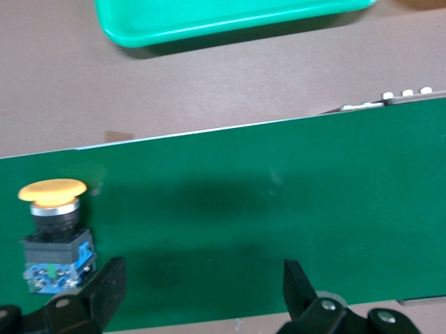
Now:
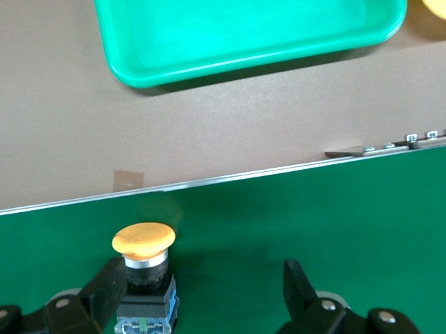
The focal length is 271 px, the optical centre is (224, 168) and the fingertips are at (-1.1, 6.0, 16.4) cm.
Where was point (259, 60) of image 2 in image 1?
[246, 23]
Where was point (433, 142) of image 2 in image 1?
[406, 99]
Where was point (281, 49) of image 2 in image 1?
[268, 13]
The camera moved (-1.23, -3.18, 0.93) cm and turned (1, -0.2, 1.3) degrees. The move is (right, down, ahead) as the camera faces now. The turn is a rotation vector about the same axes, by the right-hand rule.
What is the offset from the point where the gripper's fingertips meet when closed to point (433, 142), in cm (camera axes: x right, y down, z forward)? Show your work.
Same point in image 1: (406, 99)
Lens distortion: small
With the camera's turn undone = (406, 99) rotated by (-1, 0.2, -1.3) degrees = (405, 100)
Shift in y = 100 − 142 = -42 px
Pixels from centre = 100 − 168 = -68 px
Depth = (focal length × move down − pixels from centre × move ahead) / shift = (271 × (-3.18) − (-68) × 0.93) / (-42) = (-861.78 − (-63.24)) / (-42) = -798.54 / (-42) = 19.0 cm
Right of the camera ≈ 14.9 cm
Down from the camera ≈ -1.8 cm
From the fingertips = (right, down, depth) − fingertips = (14.9, -1.8, 19.0) − (-1.1, 6.0, 16.4) = (16.0, -7.8, 2.6) cm
Between the fingers? no
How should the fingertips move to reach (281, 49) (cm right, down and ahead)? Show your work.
Same point in image 1: (268, 13)
Lens distortion: small
With the camera's turn undone = (268, 13) rotated by (-1, 0.2, -1.3) degrees = (265, 18)
Shift in y = 18 − 49 = -31 px
Pixels from centre = 18 − 168 = -150 px
Depth = (focal length × move down − pixels from centre × move ahead) / shift = (271 × (-3.18) − (-150) × 0.93) / (-31) = (-861.78 − (-139.5)) / (-31) = -722.28 / (-31) = 23.3 cm
Right of the camera = (x − centre x) × depth / focal length = (281 − 224) × 23.3 / 271 = 4.9 cm
Down from the camera = (y − centre y) × depth / focal length = (49 − 168) × 23.3 / 271 = -10.2 cm
From the fingertips = (right, down, depth) − fingertips = (4.9, -10.2, 23.3) − (-1.1, 6.0, 16.4) = (6.0, -16.2, 6.9) cm
Between the fingers? no
